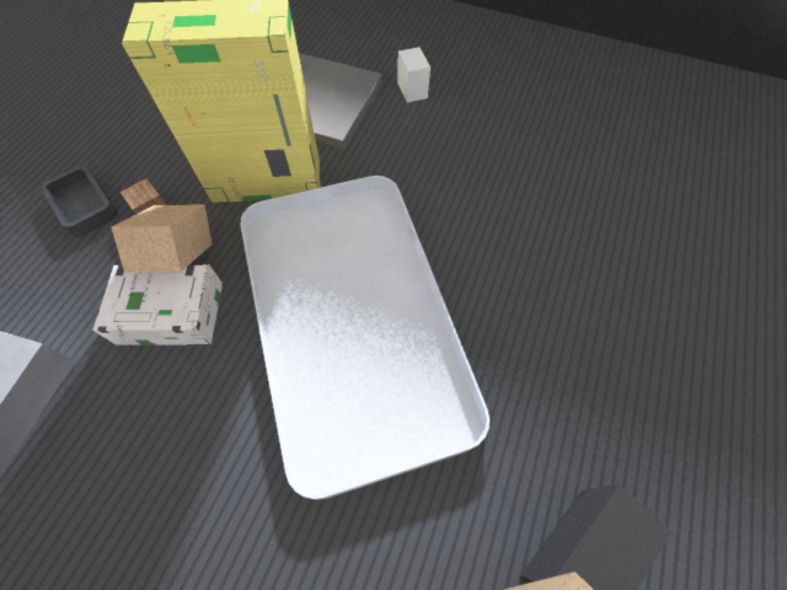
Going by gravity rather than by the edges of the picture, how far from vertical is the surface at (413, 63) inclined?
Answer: 89°
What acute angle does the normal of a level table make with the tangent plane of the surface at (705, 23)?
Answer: 0°
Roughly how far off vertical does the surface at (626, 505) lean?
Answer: 90°
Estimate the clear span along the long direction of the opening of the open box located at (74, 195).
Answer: 7 cm
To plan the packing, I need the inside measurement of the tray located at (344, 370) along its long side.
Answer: 33 cm
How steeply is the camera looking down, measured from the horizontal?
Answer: 63°
